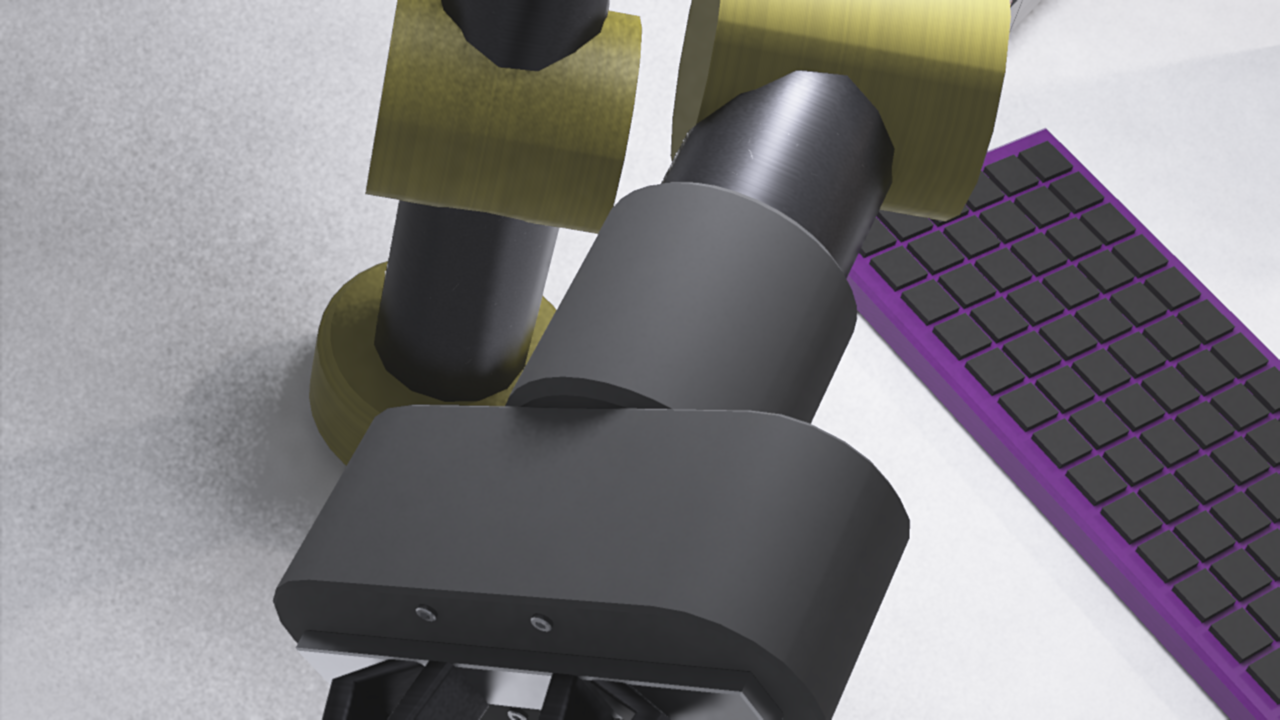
The range from the camera to pixel <624, 6> is 1067 mm.
The camera is separated from pixel <102, 176> by 946 mm.
Along the camera's viewing axis, pixel <682, 618> is 532 mm out.
The distance between the camera and pixel <316, 409> comes out to 880 mm.
Pixel <338, 374> is at a depth of 861 mm.
Between pixel <556, 365> and pixel <48, 522>, the greater distance from the camera belongs to pixel <48, 522>.
